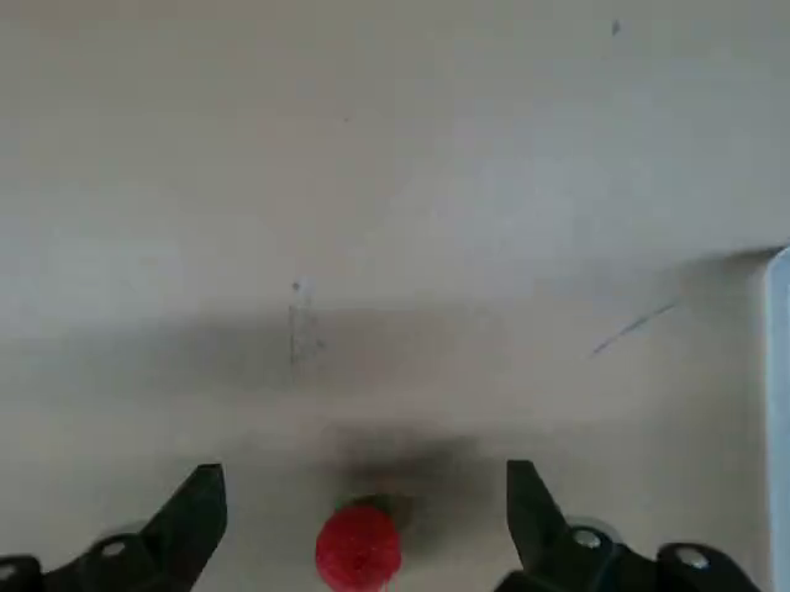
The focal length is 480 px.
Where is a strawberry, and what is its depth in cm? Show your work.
Pixel: (358, 543)
Endpoints: (315, 548), (400, 548)
Size in pixels = 400 - 315 = 85 px
Physical size ≈ 3.1 cm
Depth = focal length × physical size / size in pixels = 480 × 3.1 / 85 = 17.5 cm
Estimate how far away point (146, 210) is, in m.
0.185
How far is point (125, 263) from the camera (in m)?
0.186
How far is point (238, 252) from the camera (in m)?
0.184
